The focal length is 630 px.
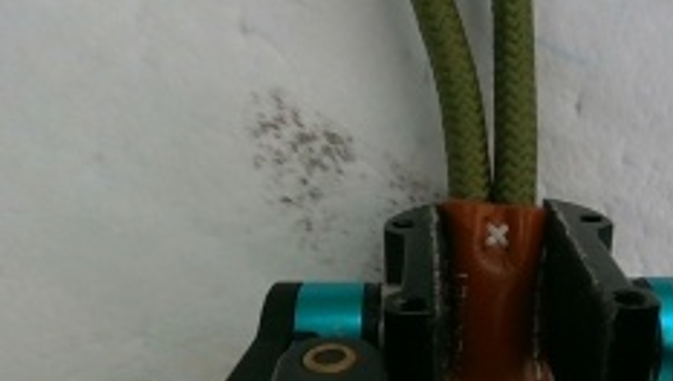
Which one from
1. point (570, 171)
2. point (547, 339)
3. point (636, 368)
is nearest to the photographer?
point (636, 368)

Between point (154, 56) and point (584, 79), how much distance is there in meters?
0.078

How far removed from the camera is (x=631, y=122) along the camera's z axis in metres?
0.109

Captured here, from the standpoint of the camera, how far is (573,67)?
111 millimetres

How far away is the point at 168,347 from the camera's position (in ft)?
0.394

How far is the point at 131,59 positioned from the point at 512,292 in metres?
0.080

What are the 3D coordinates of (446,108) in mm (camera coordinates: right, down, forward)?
(16, -12, 91)

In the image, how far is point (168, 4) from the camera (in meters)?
0.120

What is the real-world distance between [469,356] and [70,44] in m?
0.090

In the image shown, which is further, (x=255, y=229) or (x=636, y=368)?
(x=255, y=229)

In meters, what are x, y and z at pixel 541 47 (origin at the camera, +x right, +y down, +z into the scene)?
(0.037, -0.026, 0.111)

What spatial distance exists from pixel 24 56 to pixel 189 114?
0.031m

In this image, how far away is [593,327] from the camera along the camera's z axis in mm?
69

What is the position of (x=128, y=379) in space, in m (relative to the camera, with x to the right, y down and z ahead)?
(-0.038, 0.036, 0.121)

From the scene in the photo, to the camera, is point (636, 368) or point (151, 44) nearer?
point (636, 368)

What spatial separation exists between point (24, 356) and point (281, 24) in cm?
7.8

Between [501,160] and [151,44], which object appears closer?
[501,160]

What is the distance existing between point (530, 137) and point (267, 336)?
0.045 meters

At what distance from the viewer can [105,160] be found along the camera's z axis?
0.399ft

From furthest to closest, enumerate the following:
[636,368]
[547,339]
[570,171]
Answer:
[570,171] → [547,339] → [636,368]

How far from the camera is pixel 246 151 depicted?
0.388 feet

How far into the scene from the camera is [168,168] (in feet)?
0.394

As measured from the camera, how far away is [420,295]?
0.241 feet
